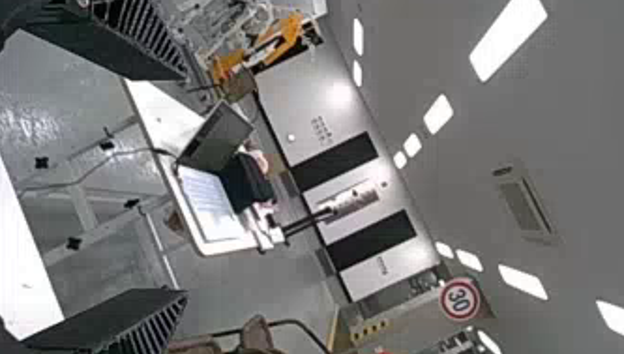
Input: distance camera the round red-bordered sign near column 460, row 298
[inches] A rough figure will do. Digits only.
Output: 181
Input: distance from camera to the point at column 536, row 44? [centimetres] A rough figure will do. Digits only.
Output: 277
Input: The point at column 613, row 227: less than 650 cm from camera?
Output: yes
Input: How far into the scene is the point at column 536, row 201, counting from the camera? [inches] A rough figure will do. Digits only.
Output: 149
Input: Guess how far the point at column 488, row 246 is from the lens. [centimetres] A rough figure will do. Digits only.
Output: 595
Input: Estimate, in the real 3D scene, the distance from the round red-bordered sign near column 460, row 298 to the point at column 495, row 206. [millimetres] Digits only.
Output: 1226
